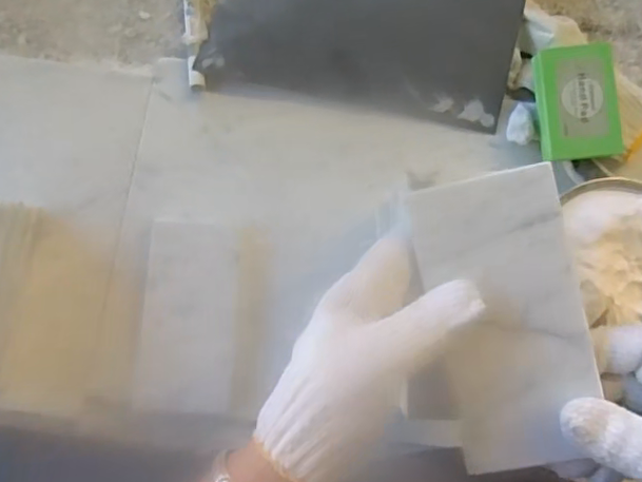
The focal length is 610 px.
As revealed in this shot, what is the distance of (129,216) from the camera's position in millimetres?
542

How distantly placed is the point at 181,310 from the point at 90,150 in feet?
0.568

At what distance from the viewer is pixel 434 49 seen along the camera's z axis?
52.2 centimetres

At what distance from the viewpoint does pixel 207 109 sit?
548mm

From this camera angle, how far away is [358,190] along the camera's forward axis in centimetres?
52.9

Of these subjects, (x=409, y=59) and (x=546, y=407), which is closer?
(x=546, y=407)

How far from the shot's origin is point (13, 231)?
501 millimetres

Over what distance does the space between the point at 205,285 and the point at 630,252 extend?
1.144 feet

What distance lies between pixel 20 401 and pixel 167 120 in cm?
26.4

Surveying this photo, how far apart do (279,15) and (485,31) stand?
18.4cm

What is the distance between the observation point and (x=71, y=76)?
0.567 m

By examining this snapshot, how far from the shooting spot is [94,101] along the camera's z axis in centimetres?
56.1

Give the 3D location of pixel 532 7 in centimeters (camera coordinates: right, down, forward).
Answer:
(18.8, -20.7, 51.8)

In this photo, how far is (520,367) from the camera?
317mm

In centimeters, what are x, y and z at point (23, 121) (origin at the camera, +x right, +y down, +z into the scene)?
(-27.0, -11.0, 56.1)

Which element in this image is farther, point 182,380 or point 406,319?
point 182,380

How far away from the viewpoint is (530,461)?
0.320m

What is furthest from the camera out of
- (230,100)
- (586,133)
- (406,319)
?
(230,100)

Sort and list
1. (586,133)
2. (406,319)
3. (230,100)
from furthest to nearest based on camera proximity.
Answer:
(230,100) > (586,133) > (406,319)

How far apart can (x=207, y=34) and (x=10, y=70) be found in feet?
0.612

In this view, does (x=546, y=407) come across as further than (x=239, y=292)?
No

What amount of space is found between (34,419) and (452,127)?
1.423 ft

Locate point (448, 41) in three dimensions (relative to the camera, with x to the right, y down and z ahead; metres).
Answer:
(0.113, -0.177, 0.522)
